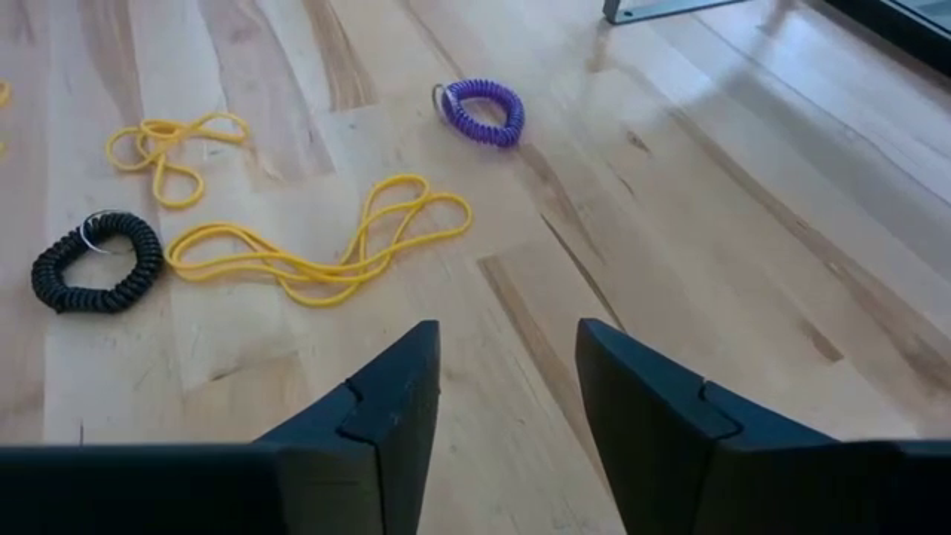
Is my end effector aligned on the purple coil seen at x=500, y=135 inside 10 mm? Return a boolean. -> False
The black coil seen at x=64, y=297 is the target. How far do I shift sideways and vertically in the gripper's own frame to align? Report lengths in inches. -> It's 7.0 in to the left and 1.0 in down in the gripper's frame.
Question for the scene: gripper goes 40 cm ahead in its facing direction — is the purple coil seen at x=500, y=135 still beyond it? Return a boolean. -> False
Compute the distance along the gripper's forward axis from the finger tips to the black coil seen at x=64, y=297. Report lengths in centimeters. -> Estimated 8.3 cm.
